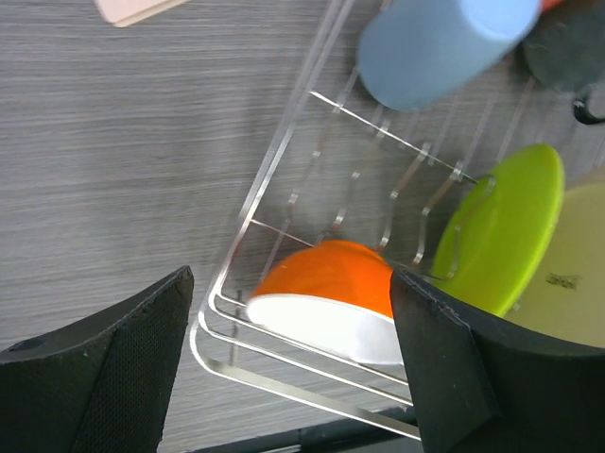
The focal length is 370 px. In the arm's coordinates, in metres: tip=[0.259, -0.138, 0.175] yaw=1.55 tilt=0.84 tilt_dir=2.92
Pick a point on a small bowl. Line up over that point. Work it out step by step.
Small bowl: at (324, 297)
Spot straight below the gripper: (254, 238)
Offset right in the picture ≈ 0.024 m
Offset up in the picture ≈ -0.020 m
Picture right, in the arm's axes = (cos(yaw), sin(yaw)) = (cos(1.55), sin(1.55)) = (0.021, 1.000)
Picture up, in the arm's axes = (-sin(yaw), cos(yaw)) = (-1.000, 0.021)
Move = offset right × picture right + offset up × picture up = 0.024 × (0.021, 1.000) + (-0.020) × (-1.000, 0.021) = (0.021, 0.024) m
Target = tip + move = (0.259, -0.138) + (0.021, 0.024) = (0.280, -0.114) m
Length of the move = √(0.021² + 0.024²) = 0.032 m
Lined up before the move (within 0.02 m)? 0.032 ≥ 0.02, so no
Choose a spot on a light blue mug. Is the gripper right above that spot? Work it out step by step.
Light blue mug: at (423, 47)
Spot straight below the gripper: (254, 238)
Offset right in the picture ≈ 0.090 m
Offset up in the picture ≈ 0.121 m
Picture right, in the arm's axes = (cos(yaw), sin(yaw)) = (cos(1.55), sin(1.55)) = (0.021, 1.000)
Picture up, in the arm's axes = (-sin(yaw), cos(yaw)) = (-1.000, 0.021)
Move = offset right × picture right + offset up × picture up = 0.090 × (0.021, 1.000) + 0.121 × (-1.000, 0.021) = (-0.119, 0.093) m
Target = tip + move = (0.259, -0.138) + (-0.119, 0.093) = (0.140, -0.045) m
Length of the move = √((-0.119)² + 0.093²) = 0.151 m
Lined up (within 0.02 m)? 0.151 ≥ 0.02, so no
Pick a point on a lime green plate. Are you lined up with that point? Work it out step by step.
Lime green plate: at (496, 238)
Spot straight below the gripper: (254, 238)
Offset right in the picture ≈ 0.129 m
Offset up in the picture ≈ 0.009 m
Picture right, in the arm's axes = (cos(yaw), sin(yaw)) = (cos(1.55), sin(1.55)) = (0.021, 1.000)
Picture up, in the arm's axes = (-sin(yaw), cos(yaw)) = (-1.000, 0.021)
Move = offset right × picture right + offset up × picture up = 0.129 × (0.021, 1.000) + 0.009 × (-1.000, 0.021) = (-0.006, 0.129) m
Target = tip + move = (0.259, -0.138) + (-0.006, 0.129) = (0.253, -0.009) m
Length of the move = √((-0.006)² + 0.129²) = 0.129 m
Lined up (within 0.02 m)? 0.129 ≥ 0.02, so no
